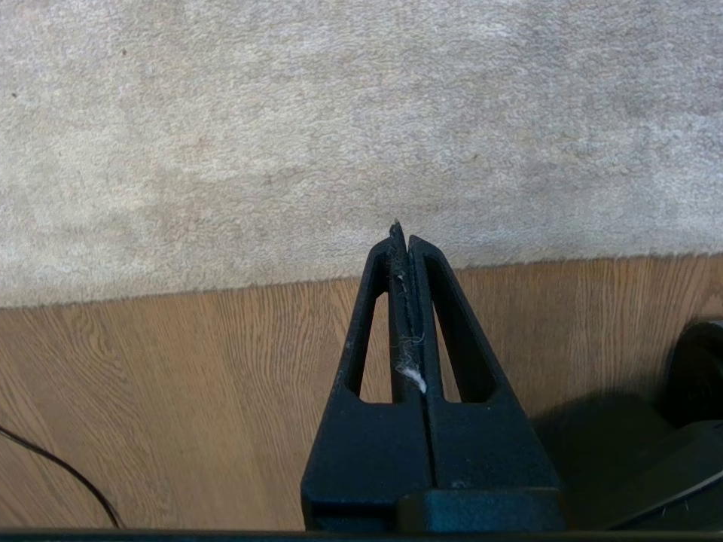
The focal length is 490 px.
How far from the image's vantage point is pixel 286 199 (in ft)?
1.541

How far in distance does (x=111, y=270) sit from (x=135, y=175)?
0.114 m

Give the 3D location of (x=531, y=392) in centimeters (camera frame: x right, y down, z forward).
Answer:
(19.9, 14.3, 56.8)

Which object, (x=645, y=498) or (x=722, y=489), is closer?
(x=722, y=489)

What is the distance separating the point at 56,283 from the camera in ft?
1.730

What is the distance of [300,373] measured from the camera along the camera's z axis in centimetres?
56.8

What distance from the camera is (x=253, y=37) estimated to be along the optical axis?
1.343 feet

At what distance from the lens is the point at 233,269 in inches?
19.92

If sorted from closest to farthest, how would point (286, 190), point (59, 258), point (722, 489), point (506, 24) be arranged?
1. point (722, 489)
2. point (506, 24)
3. point (286, 190)
4. point (59, 258)

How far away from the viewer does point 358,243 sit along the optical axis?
0.485m

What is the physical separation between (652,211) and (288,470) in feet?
1.705

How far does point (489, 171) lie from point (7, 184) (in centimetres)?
46.7

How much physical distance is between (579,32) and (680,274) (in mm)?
269

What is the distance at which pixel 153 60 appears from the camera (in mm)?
422

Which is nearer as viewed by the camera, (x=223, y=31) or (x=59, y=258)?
(x=223, y=31)

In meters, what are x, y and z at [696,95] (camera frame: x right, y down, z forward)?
(0.285, -0.149, 0.413)

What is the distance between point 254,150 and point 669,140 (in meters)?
0.372

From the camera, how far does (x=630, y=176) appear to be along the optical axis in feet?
1.460

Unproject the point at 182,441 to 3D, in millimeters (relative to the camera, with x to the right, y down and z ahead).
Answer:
(-231, 220, 625)

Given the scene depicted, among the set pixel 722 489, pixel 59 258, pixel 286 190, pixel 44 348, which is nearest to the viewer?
pixel 722 489

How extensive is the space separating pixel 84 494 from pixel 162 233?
0.438 m

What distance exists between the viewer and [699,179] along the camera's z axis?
1.437ft
